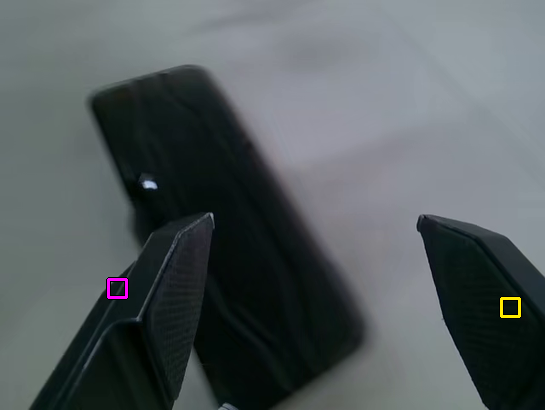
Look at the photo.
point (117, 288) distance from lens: 2.5in
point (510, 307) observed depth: 2.5in
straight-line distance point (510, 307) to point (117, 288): 2.9in
